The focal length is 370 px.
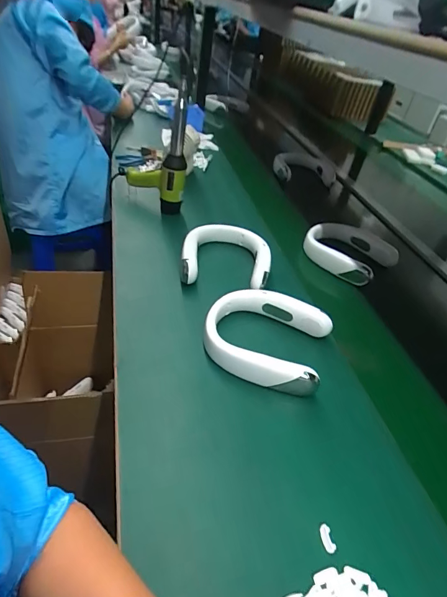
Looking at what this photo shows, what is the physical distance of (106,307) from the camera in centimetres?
103.0

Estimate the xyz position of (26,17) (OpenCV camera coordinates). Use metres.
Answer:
(-0.363, -0.516, 0.680)

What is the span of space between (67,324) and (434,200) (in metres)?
1.687

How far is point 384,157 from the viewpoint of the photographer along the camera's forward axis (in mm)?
1604

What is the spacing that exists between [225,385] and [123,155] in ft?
2.331

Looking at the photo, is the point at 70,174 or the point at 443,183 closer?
the point at 70,174

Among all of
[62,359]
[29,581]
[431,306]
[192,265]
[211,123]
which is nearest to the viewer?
[29,581]

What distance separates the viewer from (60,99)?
0.904m

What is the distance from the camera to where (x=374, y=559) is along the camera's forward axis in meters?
0.418

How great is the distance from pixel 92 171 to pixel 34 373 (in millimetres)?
633

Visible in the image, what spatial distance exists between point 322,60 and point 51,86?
1.107 metres

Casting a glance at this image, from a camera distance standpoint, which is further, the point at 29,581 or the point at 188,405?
the point at 188,405

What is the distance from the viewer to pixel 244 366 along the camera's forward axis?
563 millimetres

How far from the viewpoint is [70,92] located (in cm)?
84.8

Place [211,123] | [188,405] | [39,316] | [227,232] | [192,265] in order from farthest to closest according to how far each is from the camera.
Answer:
[211,123] → [39,316] → [227,232] → [192,265] → [188,405]

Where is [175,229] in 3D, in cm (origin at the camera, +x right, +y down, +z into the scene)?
(-11.4, -16.3, 87.7)

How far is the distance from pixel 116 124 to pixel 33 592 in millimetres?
1045

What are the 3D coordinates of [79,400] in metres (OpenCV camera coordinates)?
(-0.283, 0.201, 0.726)

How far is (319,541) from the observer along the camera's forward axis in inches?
16.83

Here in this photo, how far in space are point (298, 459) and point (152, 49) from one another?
115.7 cm

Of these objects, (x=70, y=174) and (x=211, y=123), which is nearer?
(x=70, y=174)

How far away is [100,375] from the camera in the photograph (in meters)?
1.181

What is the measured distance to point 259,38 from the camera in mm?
1545
